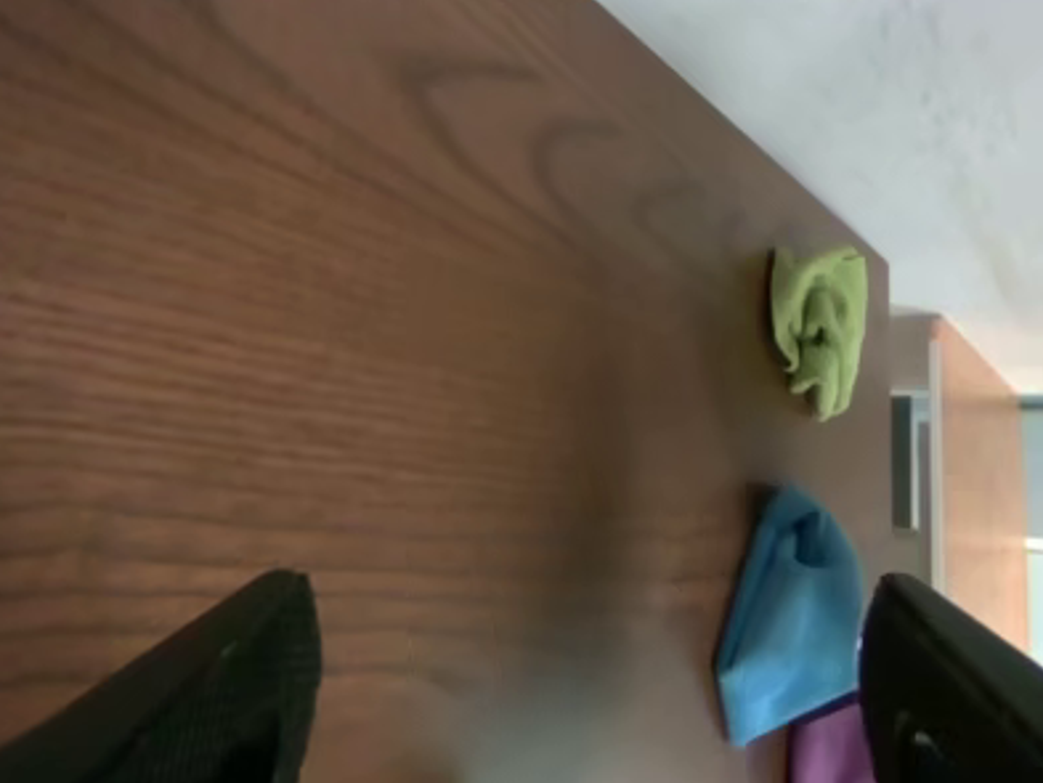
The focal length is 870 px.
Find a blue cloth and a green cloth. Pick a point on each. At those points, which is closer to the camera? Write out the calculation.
Blue cloth: pixel (792, 633), depth ~ 58.3 cm
Green cloth: pixel (821, 287), depth ~ 71.3 cm
Compare the depths: 58.3 < 71.3
Closer to the camera: blue cloth
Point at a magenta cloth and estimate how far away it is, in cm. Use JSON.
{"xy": [826, 736], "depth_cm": 69.7}
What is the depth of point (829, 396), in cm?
75.3
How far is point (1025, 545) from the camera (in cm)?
225.0
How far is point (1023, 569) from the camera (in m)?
2.221
